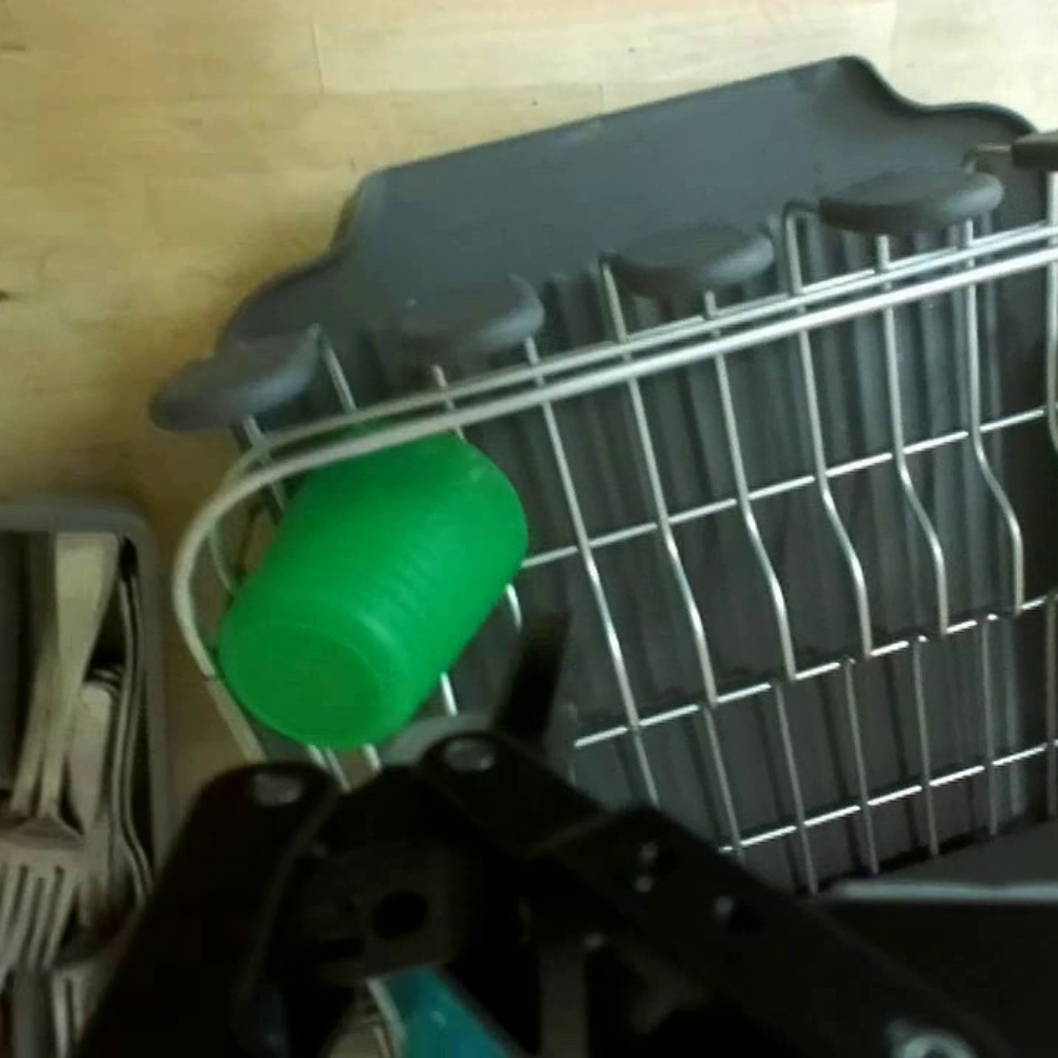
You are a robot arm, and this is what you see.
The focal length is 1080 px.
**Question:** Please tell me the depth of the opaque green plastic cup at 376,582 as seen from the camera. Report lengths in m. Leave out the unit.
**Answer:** 0.293

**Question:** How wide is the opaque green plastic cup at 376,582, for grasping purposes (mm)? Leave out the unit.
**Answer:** 64

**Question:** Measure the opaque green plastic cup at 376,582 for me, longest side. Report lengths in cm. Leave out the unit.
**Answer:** 10.4

